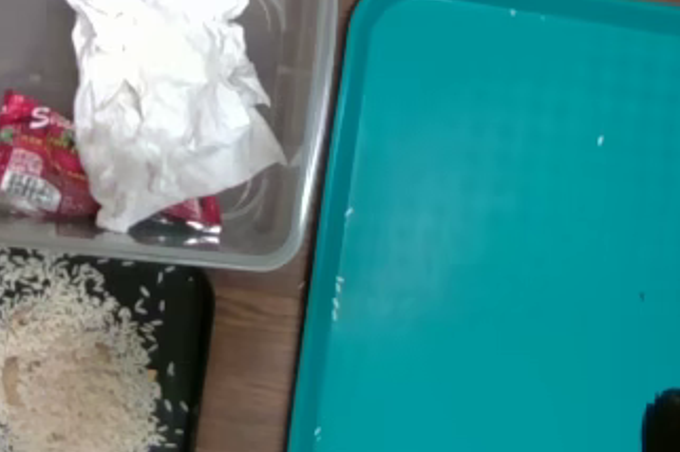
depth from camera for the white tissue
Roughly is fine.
Depth: 0.38 meters.
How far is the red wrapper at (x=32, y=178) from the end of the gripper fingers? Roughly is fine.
0.32 meters in a straight line.
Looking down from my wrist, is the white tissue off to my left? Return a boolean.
True
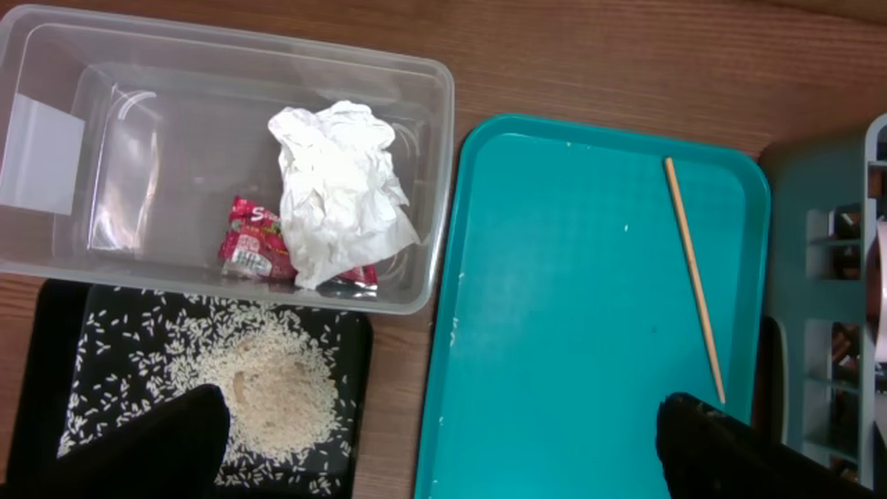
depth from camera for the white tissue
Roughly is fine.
Depth: 0.38 meters.
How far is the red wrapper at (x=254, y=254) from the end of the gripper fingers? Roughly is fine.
0.32 meters in a straight line.
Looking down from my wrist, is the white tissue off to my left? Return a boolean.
True
